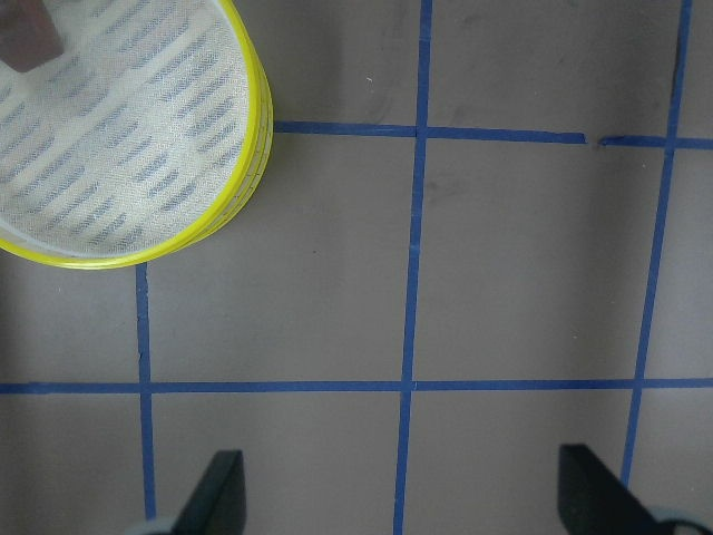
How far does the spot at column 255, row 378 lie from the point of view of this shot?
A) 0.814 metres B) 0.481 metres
B)
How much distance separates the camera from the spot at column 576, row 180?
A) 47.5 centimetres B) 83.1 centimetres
A)
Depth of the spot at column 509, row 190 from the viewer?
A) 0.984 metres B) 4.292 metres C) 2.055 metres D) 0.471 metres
D)
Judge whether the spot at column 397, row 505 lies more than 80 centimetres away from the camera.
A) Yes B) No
B)
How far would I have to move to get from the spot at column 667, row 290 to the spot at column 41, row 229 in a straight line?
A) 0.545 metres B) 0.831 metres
A)
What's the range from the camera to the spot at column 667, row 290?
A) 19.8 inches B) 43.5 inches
A)
